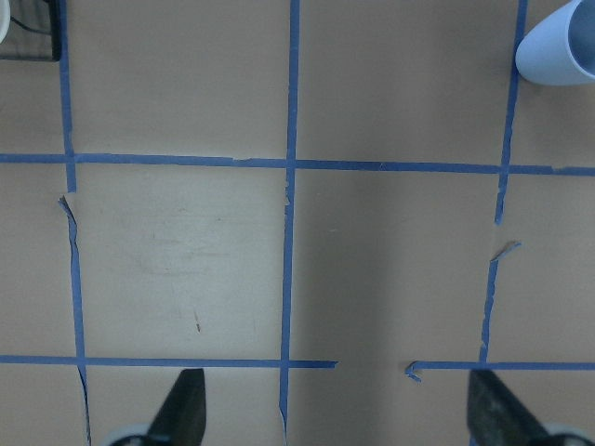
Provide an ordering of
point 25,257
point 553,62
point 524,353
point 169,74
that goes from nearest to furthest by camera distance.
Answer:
1. point 553,62
2. point 169,74
3. point 25,257
4. point 524,353

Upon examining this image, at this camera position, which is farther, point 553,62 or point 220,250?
point 220,250

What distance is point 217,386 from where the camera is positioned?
522 mm

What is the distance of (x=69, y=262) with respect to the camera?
0.489m

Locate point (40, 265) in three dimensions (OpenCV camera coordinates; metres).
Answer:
(-0.298, 0.049, 0.489)

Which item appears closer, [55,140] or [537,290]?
[55,140]

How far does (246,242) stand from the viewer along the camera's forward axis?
0.492 metres

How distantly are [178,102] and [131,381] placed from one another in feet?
1.093

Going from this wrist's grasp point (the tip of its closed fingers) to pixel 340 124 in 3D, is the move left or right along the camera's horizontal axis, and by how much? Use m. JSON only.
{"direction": "right", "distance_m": 0.031}

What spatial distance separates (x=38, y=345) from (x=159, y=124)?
299mm

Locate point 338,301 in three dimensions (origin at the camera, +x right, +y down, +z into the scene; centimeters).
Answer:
(4.4, 9.3, 50.7)

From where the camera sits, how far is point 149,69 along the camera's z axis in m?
0.455

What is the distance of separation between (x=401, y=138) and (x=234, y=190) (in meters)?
0.194

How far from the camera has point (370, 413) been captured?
0.534 metres

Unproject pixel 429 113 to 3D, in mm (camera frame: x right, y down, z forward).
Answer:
(141, -119, 472)

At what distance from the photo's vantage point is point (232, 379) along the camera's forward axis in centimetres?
52.1

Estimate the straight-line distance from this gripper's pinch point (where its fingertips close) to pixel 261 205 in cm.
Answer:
33.8

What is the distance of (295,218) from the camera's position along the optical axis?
1.602 ft

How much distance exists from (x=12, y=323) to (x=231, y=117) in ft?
1.155

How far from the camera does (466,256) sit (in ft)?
1.648

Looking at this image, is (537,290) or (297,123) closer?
(297,123)

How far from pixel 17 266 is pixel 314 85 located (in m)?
0.393

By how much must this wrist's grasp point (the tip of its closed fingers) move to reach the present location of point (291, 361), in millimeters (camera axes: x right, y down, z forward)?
(-24, 110, 358)

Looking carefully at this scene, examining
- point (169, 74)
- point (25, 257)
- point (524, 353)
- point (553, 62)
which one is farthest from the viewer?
point (524, 353)

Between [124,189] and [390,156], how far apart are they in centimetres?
29.7

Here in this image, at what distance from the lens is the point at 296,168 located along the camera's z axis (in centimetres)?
47.8

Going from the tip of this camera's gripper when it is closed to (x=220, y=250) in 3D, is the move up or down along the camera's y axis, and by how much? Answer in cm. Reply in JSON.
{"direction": "up", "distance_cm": 2.6}
